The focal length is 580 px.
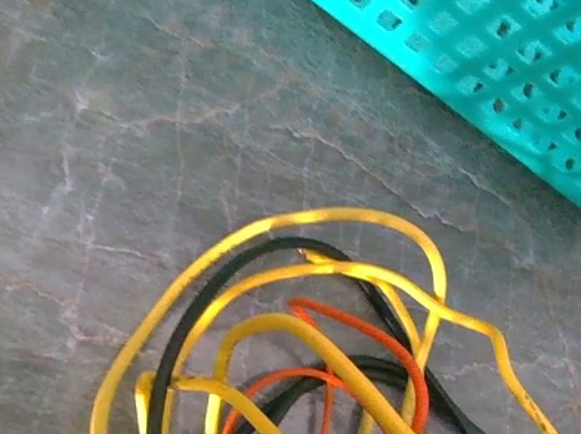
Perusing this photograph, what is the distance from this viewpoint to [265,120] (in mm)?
171

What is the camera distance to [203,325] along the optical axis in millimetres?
142

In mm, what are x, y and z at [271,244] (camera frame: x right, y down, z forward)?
(-5, 7, 155)

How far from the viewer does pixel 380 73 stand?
197mm

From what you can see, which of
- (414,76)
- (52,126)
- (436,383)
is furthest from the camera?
(414,76)

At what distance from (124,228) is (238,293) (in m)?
0.033

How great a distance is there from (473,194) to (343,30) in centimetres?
7.0

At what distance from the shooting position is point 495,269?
19.5 centimetres

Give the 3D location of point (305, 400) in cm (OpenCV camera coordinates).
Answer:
(0.4, 4.9, 15.1)

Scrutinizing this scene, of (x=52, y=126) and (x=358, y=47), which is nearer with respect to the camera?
(x=52, y=126)

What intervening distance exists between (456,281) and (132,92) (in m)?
0.113

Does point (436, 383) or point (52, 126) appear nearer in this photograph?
point (52, 126)

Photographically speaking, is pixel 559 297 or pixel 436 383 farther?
pixel 559 297

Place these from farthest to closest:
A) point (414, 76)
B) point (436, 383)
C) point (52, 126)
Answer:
1. point (414, 76)
2. point (436, 383)
3. point (52, 126)

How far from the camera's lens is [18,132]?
0.138 meters

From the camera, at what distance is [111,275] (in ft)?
0.452

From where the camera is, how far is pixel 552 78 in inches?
6.25

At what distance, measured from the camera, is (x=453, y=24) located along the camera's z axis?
0.156 meters

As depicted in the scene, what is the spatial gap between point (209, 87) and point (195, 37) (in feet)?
0.052

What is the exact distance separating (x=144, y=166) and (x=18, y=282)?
0.139 ft

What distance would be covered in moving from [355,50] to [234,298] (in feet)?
0.310

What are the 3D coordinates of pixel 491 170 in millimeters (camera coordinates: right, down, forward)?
(71, -16, 208)

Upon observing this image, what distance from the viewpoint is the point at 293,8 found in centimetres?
18.7
